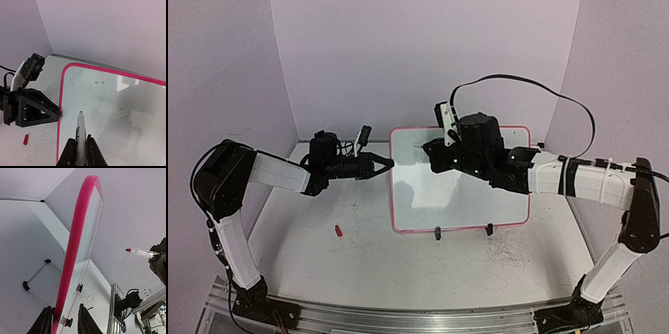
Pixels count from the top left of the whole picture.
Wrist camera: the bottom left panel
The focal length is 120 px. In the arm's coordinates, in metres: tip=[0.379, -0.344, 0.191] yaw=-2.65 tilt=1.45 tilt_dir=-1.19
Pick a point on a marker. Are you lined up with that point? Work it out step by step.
Marker: pixel (140, 252)
Spot straight below the gripper: (1, 333)
Error right in the picture ≈ 0.042 m
Error up in the picture ≈ 0.049 m
Picture right, in the arm's axes = (cos(yaw), sin(yaw)) = (cos(-2.65), sin(-2.65)) = (-0.882, -0.472)
Picture up, in the arm's axes = (-sin(yaw), cos(yaw)) = (0.472, -0.882)
Move = error right × picture right + error up × picture up = 0.042 × (-0.882, -0.472) + 0.049 × (0.472, -0.882) = (-0.014, -0.063) m
New position = tip + move = (0.379, -0.344) + (-0.014, -0.063) = (0.365, -0.407) m
Length of the move = √((-0.014)² + (-0.063)²) = 0.065 m
Lined up (within 0.02 m)? 0.065 ≥ 0.02, so no
